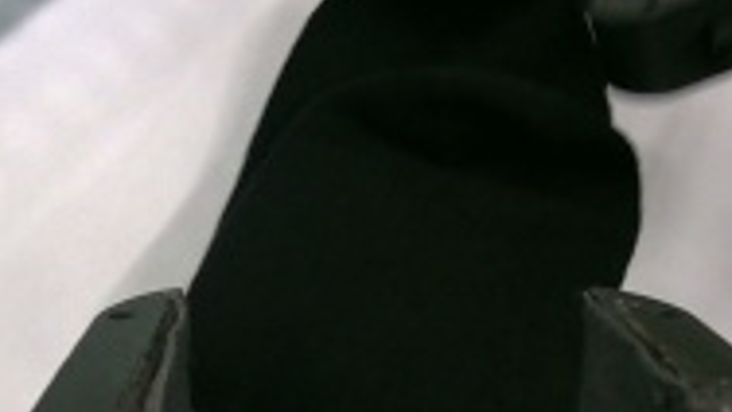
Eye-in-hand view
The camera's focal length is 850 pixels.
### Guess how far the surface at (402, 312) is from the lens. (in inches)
Approximately 7.2 inches.

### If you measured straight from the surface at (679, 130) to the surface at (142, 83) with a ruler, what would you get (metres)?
Approximately 0.158 metres.

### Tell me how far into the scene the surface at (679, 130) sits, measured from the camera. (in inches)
Approximately 10.3 inches.

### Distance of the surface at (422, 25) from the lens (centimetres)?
Approximately 22.2 centimetres.

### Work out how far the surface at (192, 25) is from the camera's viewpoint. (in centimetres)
Approximately 22.2 centimetres.

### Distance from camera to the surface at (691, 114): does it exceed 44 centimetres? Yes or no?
No.

